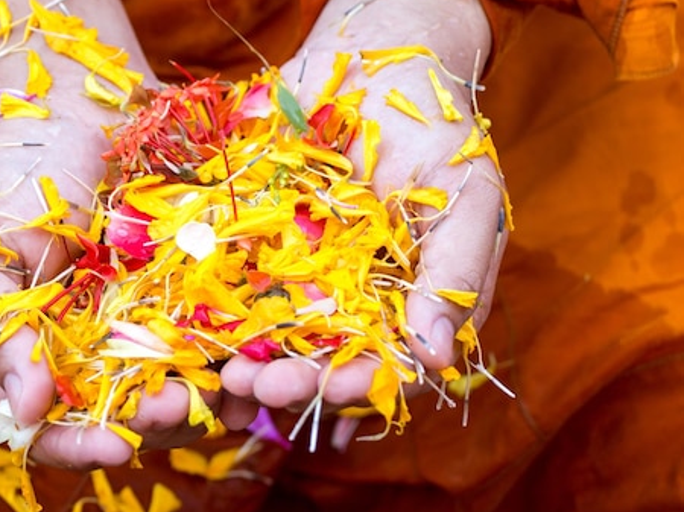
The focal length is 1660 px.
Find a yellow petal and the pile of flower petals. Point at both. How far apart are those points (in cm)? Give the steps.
Yellow petal: pixel (392, 56), depth ≈ 61.7 cm
Pile of flower petals: pixel (218, 251), depth ≈ 56.6 cm
Offset in the image plane ≈ 9.7 cm
Depth offset = 61.7 − 56.6 = 5.1 cm
Distance = √(offset in the image plane² + depth offset²) = √(9.7² + 5.1²) = 11.0 cm
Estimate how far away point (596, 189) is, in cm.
71.2
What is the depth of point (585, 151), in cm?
71.9
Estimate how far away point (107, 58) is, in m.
0.649
